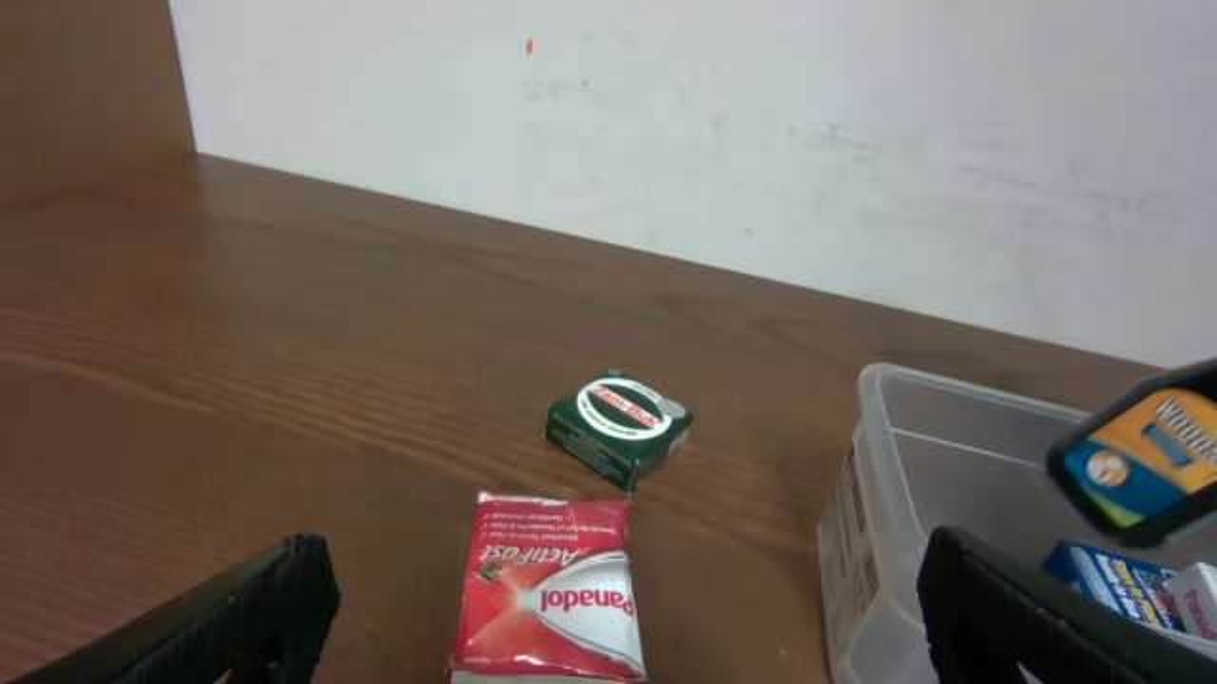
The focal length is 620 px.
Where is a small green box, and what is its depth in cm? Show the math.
Position in the image: (618, 426)
Endpoints: (573, 395), (665, 455)
Size in pixels = sqrt((665 - 573)^2 + (455 - 395)^2) = 110 px
Actual size ≈ 6.2 cm
Distance = focal length * actual size / size in pixels = 620 * 6.2 / 110 = 34.9 cm
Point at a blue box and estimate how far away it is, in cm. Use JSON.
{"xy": [1122, 580], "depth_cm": 29.5}
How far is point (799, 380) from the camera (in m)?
0.467
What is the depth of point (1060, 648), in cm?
6.6
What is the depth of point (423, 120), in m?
0.597
